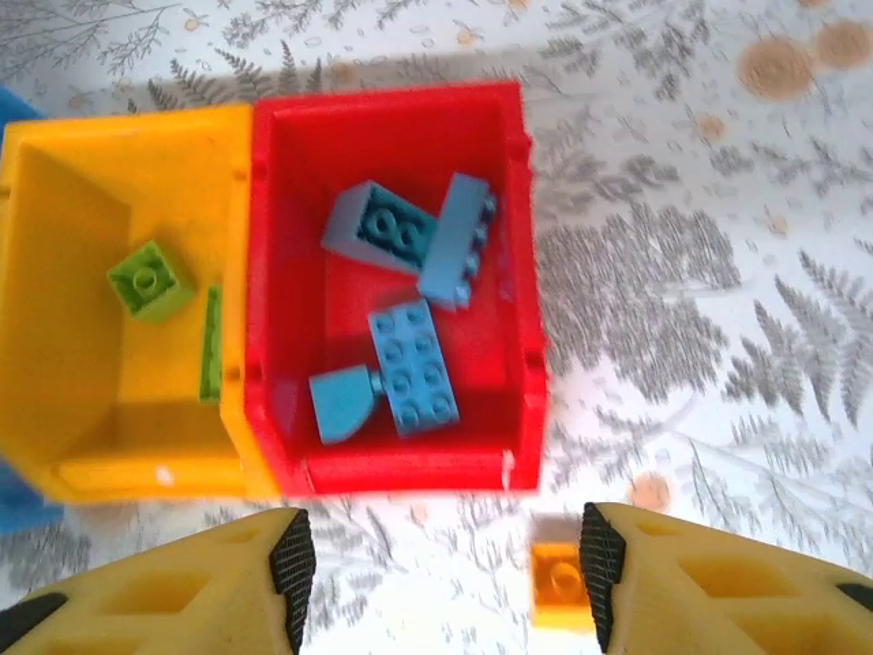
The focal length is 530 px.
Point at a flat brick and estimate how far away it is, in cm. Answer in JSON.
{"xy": [409, 366], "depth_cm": 26.6}
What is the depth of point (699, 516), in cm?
26.5
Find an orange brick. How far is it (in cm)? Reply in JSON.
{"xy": [559, 584], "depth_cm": 23.9}
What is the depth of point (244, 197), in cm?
23.1
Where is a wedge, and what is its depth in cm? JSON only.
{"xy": [341, 405], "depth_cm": 25.4}
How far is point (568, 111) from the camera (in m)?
0.309
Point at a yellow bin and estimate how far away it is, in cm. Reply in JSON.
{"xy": [82, 471], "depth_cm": 25.0}
